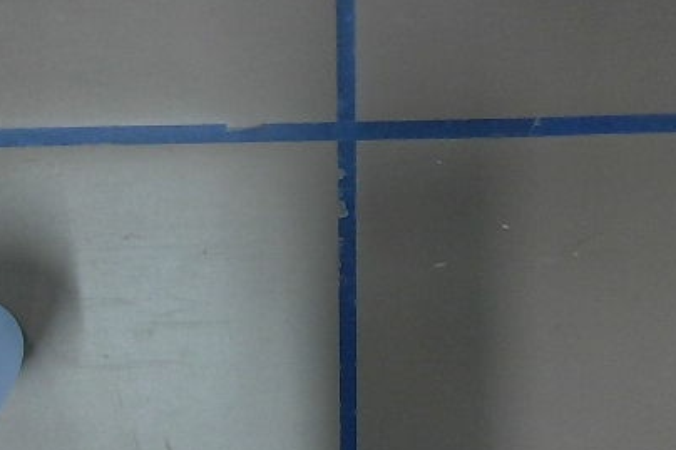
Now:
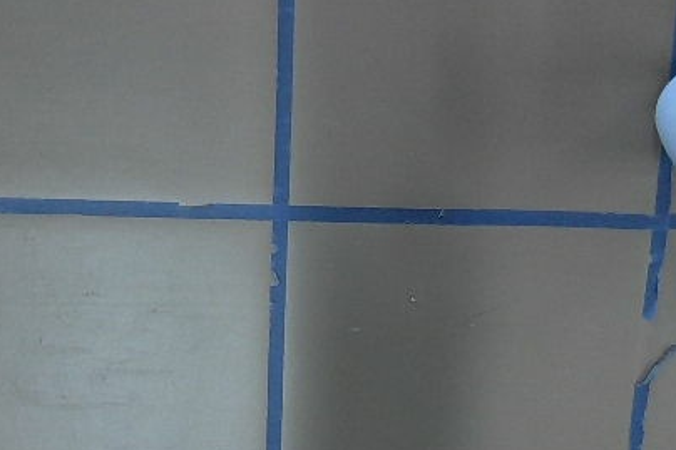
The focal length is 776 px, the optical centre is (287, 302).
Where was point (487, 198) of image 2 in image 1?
[592, 100]
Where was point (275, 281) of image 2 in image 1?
[343, 213]
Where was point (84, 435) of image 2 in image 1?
[130, 399]
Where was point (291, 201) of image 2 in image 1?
[358, 117]
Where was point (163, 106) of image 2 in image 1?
[203, 8]
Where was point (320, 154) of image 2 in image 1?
[392, 57]
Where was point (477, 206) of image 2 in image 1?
[580, 111]
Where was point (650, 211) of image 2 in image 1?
out of view
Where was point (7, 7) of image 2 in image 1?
out of view
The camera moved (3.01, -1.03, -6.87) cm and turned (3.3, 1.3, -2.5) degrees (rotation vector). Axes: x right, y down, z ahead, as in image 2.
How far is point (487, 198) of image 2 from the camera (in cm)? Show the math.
Match in image 1: (592, 100)
Lens distortion: small
With the camera's turn undone = (592, 100) rotated by (-3.3, -1.3, 2.5) degrees = (576, 161)
Parallax in x = 576 − 487 = 89 px
Pixels from centre = 576 − 287 = 289 px
Depth = (focal length × move right − pixels from centre × move ahead) ÷ parallax = (776 × 3.01 − 289 × (-6.87)) ÷ 89 = (2335.76 − (-1985.43)) ÷ 89 = 4321.19 ÷ 89 = 48.6 cm
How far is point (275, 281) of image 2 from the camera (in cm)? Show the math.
Match in image 1: (343, 213)
Lens distortion: small
With the camera's turn undone = (343, 213) rotated by (-3.3, -1.3, 2.5) degrees = (328, 260)
Parallax in x = 328 − 275 = 53 px
Pixels from centre = 328 − 287 = 41 px
Depth = (focal length × move right − pixels from centre × move ahead) ÷ parallax = (776 × 3.01 − 41 × (-6.87)) ÷ 53 = (2335.76 − (-281.67)) ÷ 53 = 2617.43 ÷ 53 = 49.4 cm
